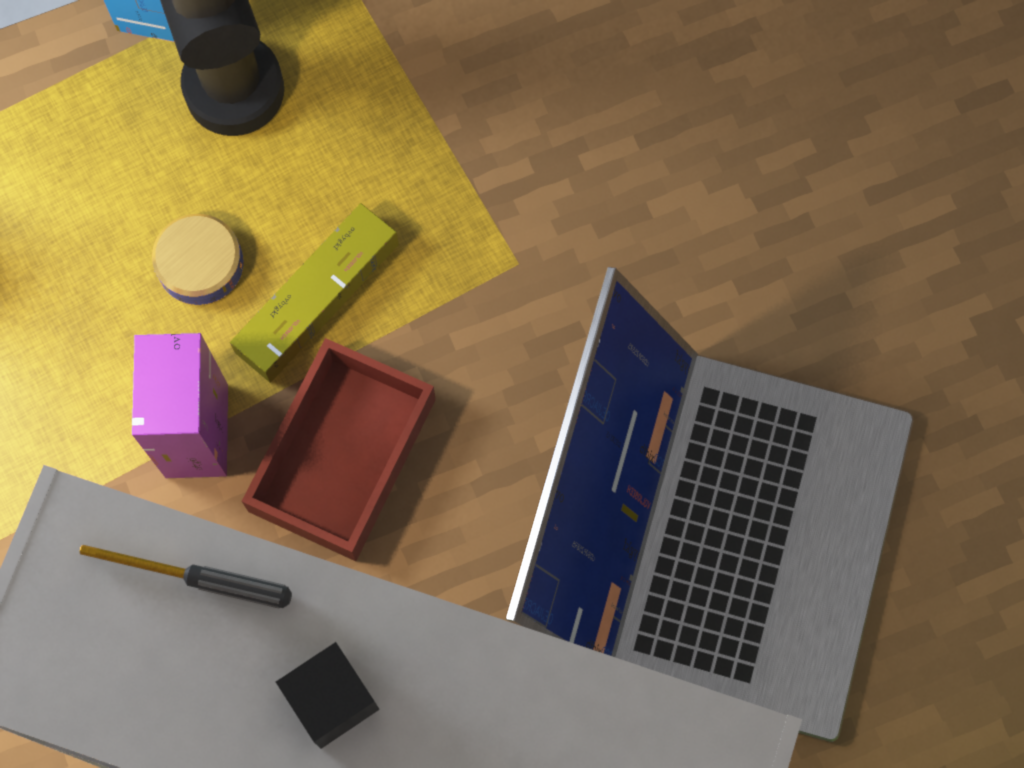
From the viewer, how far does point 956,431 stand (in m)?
1.810

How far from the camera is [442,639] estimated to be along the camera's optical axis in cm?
110.8

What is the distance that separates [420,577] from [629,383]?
0.273 m

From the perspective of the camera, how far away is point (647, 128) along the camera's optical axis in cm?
189.9

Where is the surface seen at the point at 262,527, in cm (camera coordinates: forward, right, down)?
(178.6, -23.6, 13.6)

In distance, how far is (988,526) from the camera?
5.854 feet

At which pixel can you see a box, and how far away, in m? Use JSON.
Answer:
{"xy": [180, 405], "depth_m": 1.649}

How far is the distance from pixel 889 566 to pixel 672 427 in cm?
24.1

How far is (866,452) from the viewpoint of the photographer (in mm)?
1792

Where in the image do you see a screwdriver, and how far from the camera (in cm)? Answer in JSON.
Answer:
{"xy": [206, 578], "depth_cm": 110.5}

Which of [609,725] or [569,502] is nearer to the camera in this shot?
[609,725]

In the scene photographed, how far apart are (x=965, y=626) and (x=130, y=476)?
2.622ft

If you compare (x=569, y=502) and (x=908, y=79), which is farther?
(x=908, y=79)

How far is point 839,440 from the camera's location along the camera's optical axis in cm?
179.6

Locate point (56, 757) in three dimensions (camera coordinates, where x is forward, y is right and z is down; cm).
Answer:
(172.7, -41.7, 34.2)

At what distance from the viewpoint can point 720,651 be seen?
1.739m

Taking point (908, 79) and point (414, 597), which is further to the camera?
point (908, 79)

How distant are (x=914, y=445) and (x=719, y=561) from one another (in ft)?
0.733

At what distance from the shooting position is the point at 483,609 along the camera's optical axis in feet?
5.787
